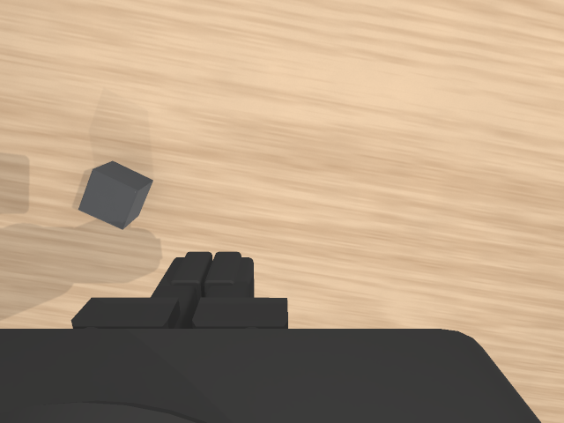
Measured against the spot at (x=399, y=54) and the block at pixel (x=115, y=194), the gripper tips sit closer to the block at pixel (x=115, y=194).
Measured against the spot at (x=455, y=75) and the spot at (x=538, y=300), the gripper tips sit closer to the spot at (x=455, y=75).
